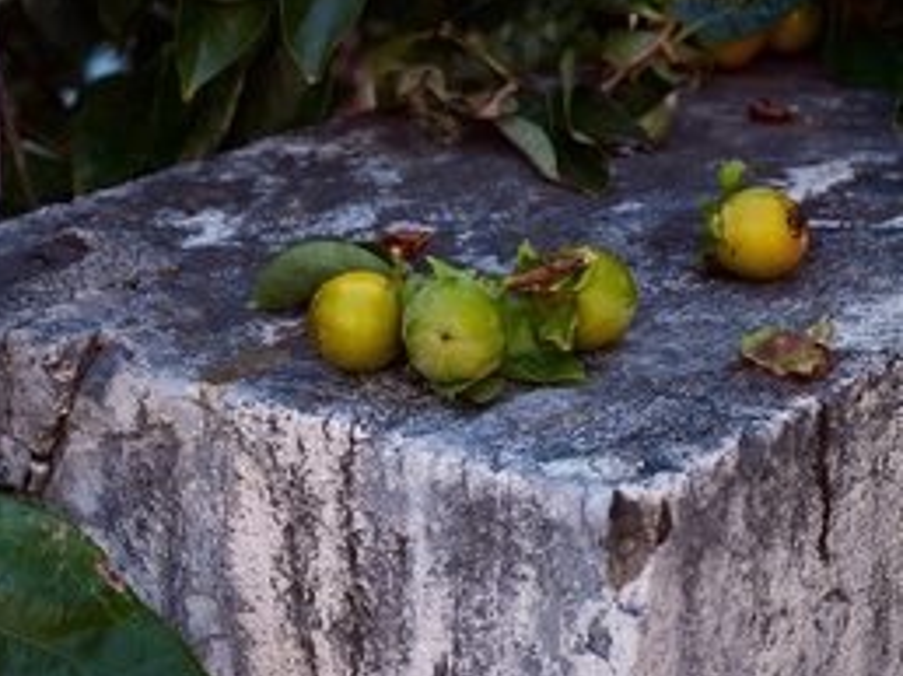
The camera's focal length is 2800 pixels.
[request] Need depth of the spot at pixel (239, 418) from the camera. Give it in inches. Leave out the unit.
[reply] 40.5
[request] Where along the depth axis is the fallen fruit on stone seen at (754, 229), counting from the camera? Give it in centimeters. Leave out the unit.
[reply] 110.0
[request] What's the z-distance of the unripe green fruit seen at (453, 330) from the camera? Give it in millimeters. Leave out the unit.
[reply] 1003
